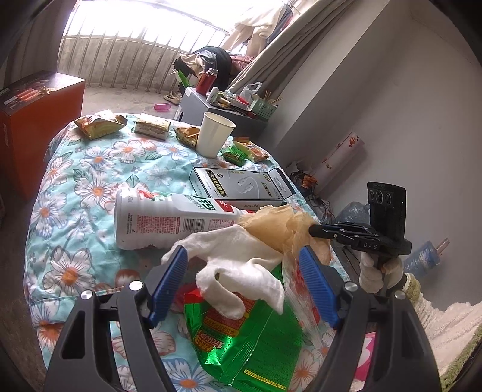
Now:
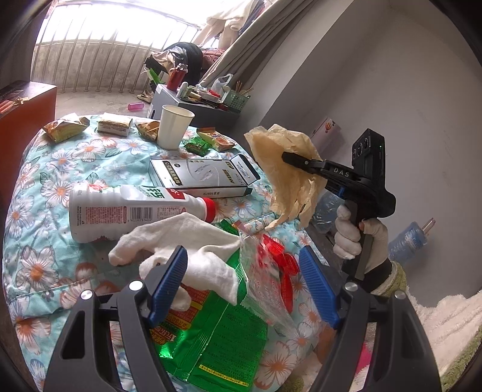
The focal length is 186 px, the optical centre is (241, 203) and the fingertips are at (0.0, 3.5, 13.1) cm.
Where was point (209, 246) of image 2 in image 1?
[256, 259]
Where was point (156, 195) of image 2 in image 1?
[208, 207]
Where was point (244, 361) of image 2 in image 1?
[284, 366]
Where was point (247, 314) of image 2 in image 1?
[288, 322]
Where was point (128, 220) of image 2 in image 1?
[181, 231]
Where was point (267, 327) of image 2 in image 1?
[302, 335]
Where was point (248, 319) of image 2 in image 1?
[288, 327]
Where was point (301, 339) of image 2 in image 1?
[324, 349]
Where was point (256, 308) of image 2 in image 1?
[295, 317]
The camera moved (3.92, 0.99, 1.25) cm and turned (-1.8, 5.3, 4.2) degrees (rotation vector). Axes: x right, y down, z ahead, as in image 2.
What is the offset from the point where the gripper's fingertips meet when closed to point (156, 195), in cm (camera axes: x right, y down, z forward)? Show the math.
Match in image 1: (208, 207)
Lens distortion: too large to triangulate
Depth by eye ≈ 19.5 cm
Right of the camera ≈ -9.6 cm
Down from the camera ≈ -0.8 cm
From the fingertips = (right, down, depth) - fingertips = (-9.6, -0.8, 19.5) - (0.0, 3.5, 13.1) = (-9.6, -4.3, 6.4) cm
If I closed now, would that point be between the fingertips? no
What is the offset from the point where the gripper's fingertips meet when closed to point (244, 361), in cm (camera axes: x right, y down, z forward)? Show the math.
Match in image 1: (284, 366)
Lens distortion: too large to triangulate
Depth by eye ≈ 13.0 cm
Right of the camera ≈ 0.3 cm
Down from the camera ≈ 15.2 cm
From the fingertips = (right, down, depth) - fingertips = (0.3, 15.2, 13.0) - (0.0, 3.5, 13.1) = (0.3, 11.7, -0.1) cm
If I closed now, would that point be between the fingertips? no
